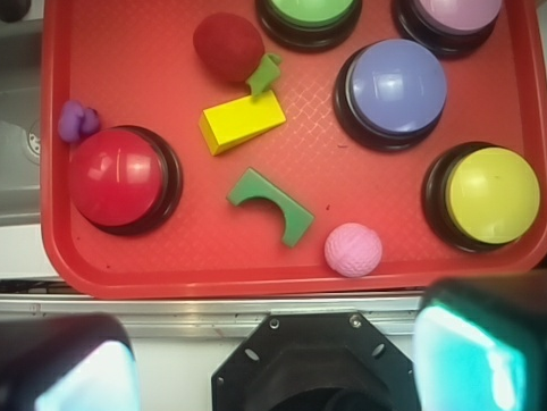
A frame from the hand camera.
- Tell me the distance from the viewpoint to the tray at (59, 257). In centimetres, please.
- The camera is 27.2 centimetres from the tray at (59, 257).
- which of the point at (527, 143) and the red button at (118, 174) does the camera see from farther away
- It would be the point at (527, 143).
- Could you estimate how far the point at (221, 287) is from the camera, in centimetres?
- It's 27.3 centimetres away.
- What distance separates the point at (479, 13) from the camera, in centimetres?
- That's 26.8 centimetres.
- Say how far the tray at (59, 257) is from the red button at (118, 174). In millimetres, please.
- roughly 81 millimetres
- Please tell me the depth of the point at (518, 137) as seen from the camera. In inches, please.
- Estimated at 11.6 inches.
